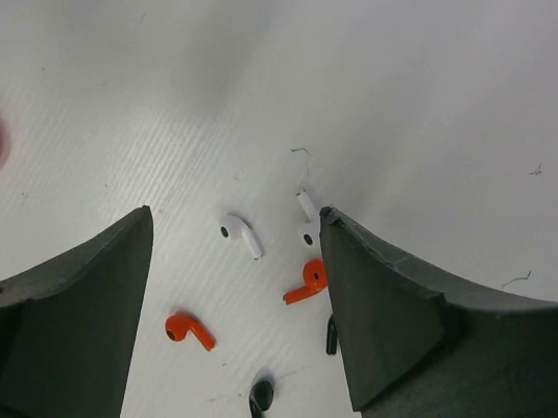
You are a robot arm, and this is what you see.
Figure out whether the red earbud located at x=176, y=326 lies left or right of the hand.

I'd say left.

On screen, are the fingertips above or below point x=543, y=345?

In the shot, the fingertips are above point x=543, y=345.

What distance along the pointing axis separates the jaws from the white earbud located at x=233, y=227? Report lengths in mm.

Estimated 39 millimetres.

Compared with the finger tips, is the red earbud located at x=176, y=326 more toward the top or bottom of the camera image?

The red earbud located at x=176, y=326 is nearer the bottom of the camera image than the finger tips.

